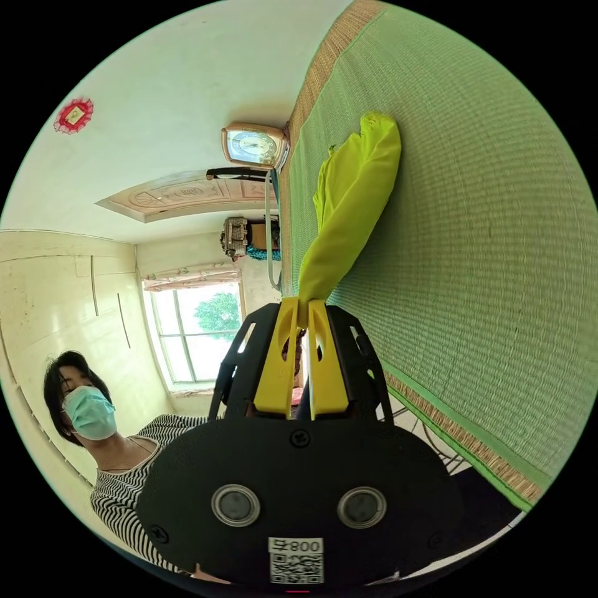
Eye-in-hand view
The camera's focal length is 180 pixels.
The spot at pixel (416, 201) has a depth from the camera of 16.7 centimetres.
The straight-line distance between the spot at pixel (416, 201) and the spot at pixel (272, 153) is 106.2 centimetres.
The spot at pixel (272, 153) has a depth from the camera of 81.7 centimetres.
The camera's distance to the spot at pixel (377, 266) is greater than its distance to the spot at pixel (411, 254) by 6.6 centimetres.
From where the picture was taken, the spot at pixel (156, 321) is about 302.8 centimetres away.
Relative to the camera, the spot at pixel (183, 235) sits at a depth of 261.5 centimetres.
